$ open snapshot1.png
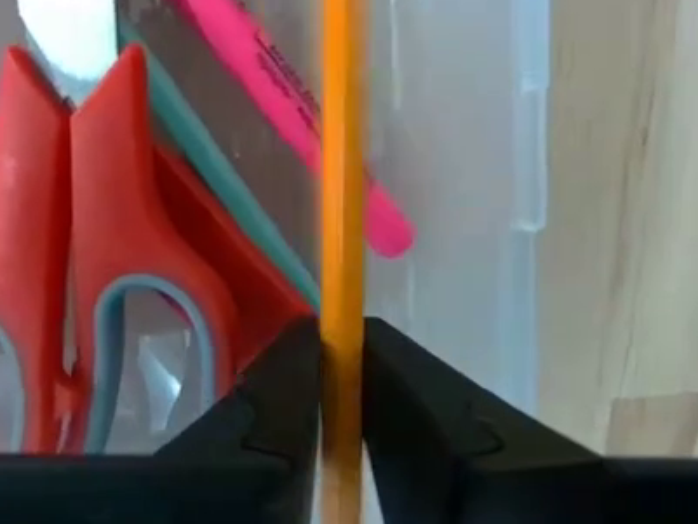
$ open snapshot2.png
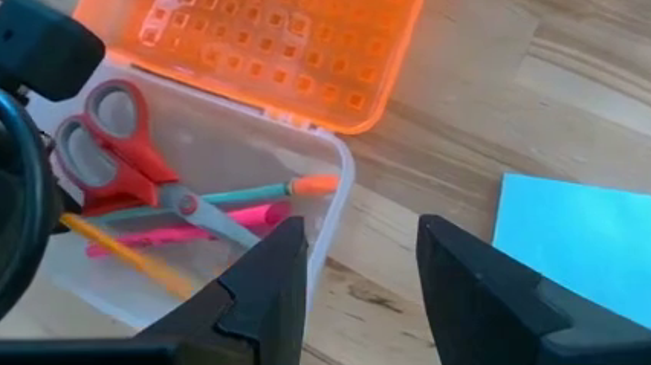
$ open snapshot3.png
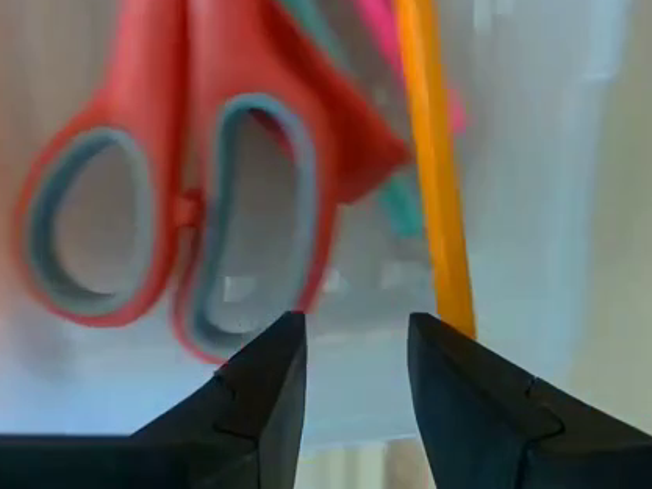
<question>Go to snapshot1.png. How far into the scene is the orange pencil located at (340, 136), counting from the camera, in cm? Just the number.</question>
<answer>9.3</answer>
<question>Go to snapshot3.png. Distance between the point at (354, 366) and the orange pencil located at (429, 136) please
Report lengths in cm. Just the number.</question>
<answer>7.1</answer>
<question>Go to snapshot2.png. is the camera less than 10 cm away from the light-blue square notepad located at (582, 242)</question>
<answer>No</answer>
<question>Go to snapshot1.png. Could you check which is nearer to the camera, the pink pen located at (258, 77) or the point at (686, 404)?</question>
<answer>pink pen located at (258, 77)</answer>
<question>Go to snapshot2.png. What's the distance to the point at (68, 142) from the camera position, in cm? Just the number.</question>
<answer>32.3</answer>
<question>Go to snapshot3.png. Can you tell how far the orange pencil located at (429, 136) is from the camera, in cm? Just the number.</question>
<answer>10.7</answer>
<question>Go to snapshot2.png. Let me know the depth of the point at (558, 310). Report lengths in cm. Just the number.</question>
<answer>6.6</answer>
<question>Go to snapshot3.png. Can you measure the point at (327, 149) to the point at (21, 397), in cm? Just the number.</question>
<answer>10.8</answer>
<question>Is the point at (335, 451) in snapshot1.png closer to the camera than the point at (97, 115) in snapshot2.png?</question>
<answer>Yes</answer>
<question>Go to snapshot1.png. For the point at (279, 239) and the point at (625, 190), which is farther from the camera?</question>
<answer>point at (625, 190)</answer>
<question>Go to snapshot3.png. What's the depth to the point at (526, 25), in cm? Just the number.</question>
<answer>12.6</answer>
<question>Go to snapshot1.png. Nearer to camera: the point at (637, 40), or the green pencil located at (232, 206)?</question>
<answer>green pencil located at (232, 206)</answer>
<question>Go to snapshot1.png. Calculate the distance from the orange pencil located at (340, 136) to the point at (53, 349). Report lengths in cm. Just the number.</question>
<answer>6.0</answer>
